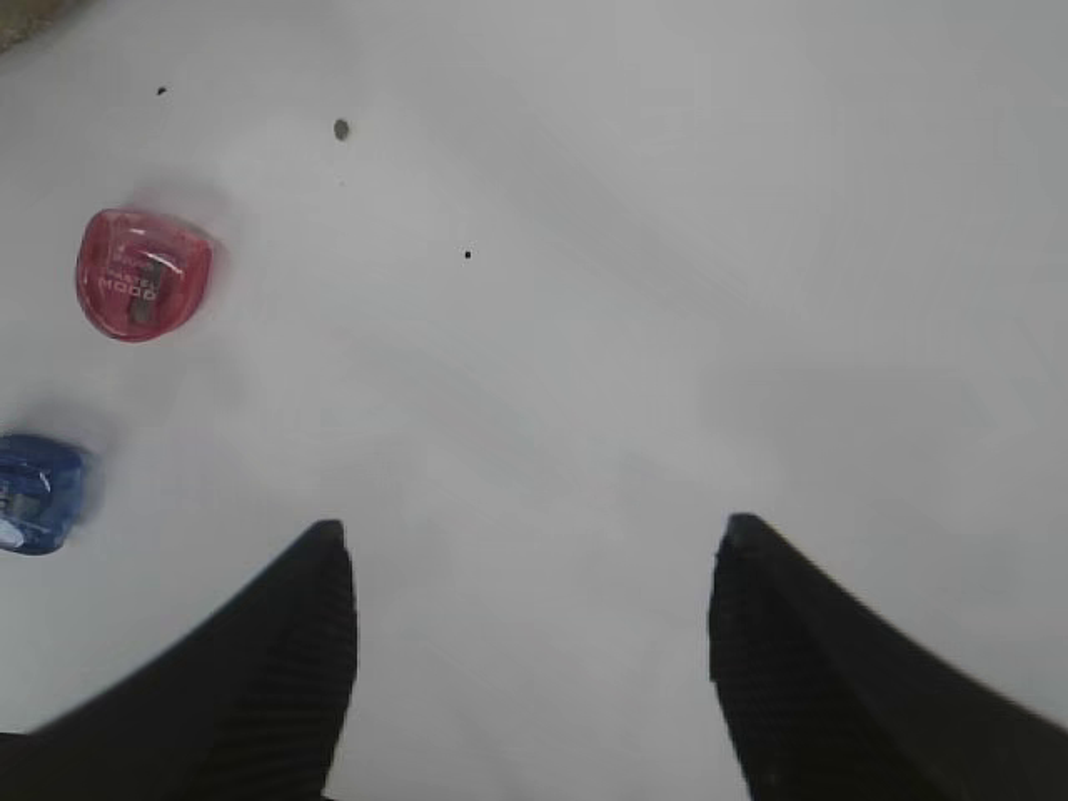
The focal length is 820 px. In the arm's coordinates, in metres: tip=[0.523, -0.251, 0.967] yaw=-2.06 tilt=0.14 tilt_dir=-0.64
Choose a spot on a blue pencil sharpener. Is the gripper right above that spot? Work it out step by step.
Blue pencil sharpener: at (42, 471)
Going straight down, the gripper lands at: (510, 299)
Gap right in the image ≈ -0.157 m
Gap up in the image ≈ -0.053 m
Image right, in the arm's axes = (cos(yaw), sin(yaw)) = (cos(-2.06), sin(-2.06)) = (-0.470, -0.883)
Image up, in the arm's axes = (-sin(yaw), cos(yaw)) = (0.883, -0.470)
Move = gap right × image right + gap up × image up = -0.157 × (-0.470, -0.883) + (-0.053) × (0.883, -0.470) = (0.027, 0.164) m
New position = tip + move = (0.523, -0.251) + (0.027, 0.164) = (0.550, -0.087) m
Length of the move = √(0.027² + 0.164²) = 0.166 m
Lined up (within 0.02 m)? 0.166 ≥ 0.02, so no
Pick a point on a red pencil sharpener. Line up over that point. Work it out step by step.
Red pencil sharpener: at (142, 262)
Going straight down, the gripper lands at: (510, 299)
Gap right in the image ≈ -0.117 m
Gap up in the image ≈ 0.017 m
Image right, in the arm's axes = (cos(yaw), sin(yaw)) = (cos(-2.06), sin(-2.06)) = (-0.470, -0.883)
Image up, in the arm's axes = (-sin(yaw), cos(yaw)) = (0.883, -0.470)
Move = gap right × image right + gap up × image up = -0.117 × (-0.470, -0.883) + 0.017 × (0.883, -0.470) = (0.070, 0.095) m
New position = tip + move = (0.523, -0.251) + (0.070, 0.095) = (0.593, -0.156) m
Length of the move = √(0.070² + 0.095²) = 0.118 m
Already lined up (within 0.02 m)? 0.118 ≥ 0.02, so no
